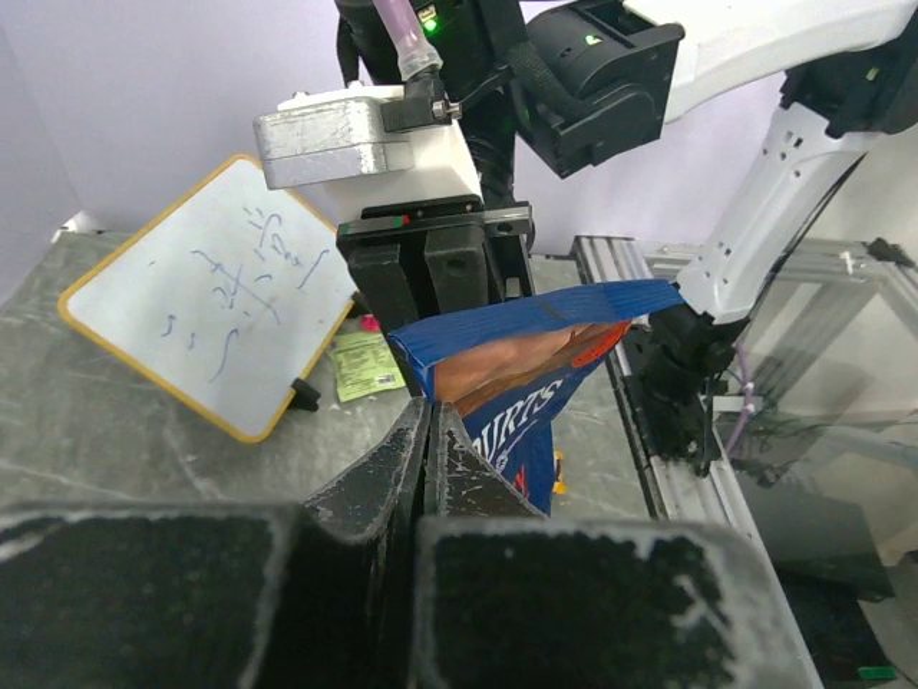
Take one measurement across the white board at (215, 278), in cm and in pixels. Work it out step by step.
Physical span ~ 20.9 cm
Opposite edges: (143, 229), (321, 351)
Span in the image = sqrt((321 - 143)**2 + (351 - 229)**2) = 216 px
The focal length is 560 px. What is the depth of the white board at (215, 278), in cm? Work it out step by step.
Depth = focal length * physical span / span in the image = 560 * 20.9 / 216 = 54.2 cm
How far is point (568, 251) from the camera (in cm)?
87.6
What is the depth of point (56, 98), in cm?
66.7
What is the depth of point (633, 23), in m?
0.297
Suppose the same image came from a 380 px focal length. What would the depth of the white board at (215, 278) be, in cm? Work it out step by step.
Depth = focal length * physical span / span in the image = 380 * 20.9 / 216 = 36.8 cm
